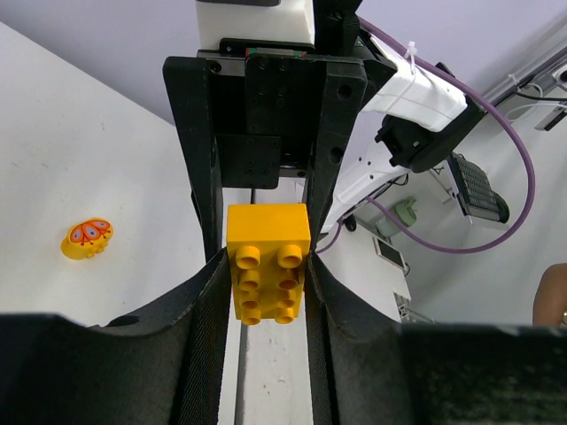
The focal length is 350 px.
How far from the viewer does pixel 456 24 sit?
2.230 feet

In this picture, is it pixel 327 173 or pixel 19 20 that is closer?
pixel 327 173

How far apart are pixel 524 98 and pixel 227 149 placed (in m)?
0.807

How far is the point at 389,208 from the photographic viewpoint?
1.154 meters

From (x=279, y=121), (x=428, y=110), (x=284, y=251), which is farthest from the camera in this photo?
(x=428, y=110)

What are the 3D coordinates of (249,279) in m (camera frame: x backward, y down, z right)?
(-0.107, 0.020, -0.010)

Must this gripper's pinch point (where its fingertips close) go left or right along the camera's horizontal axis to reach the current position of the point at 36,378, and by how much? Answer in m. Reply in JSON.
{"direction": "left", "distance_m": 0.016}

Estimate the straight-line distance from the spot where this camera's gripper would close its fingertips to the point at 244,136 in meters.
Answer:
0.090

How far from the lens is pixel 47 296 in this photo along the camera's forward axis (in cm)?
42.0

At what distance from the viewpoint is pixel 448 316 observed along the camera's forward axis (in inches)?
55.40

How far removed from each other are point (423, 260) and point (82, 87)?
1219mm

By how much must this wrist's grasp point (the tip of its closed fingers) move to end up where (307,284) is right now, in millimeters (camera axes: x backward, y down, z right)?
(24, 8, 15)

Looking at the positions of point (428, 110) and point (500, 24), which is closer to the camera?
point (428, 110)

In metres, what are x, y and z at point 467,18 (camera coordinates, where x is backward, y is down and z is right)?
(-0.673, -0.386, 0.363)

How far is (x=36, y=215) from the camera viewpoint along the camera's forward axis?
1.532 ft

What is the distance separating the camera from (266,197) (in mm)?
841

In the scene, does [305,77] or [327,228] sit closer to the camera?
[305,77]

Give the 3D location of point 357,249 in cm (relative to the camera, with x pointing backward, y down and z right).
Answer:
(-101.8, 10.1, 22.1)

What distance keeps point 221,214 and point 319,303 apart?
12.9 cm

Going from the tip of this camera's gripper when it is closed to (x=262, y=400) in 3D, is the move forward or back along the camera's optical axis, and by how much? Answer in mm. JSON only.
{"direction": "back", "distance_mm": 83}

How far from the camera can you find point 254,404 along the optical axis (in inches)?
3.06

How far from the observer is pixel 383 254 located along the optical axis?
3.648 ft

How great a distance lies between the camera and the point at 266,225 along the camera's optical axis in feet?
0.432

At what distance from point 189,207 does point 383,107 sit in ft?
1.404

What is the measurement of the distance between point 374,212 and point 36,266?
952mm

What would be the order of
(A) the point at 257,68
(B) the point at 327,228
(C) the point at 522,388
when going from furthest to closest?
(B) the point at 327,228
(A) the point at 257,68
(C) the point at 522,388

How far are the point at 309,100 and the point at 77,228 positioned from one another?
0.407 metres
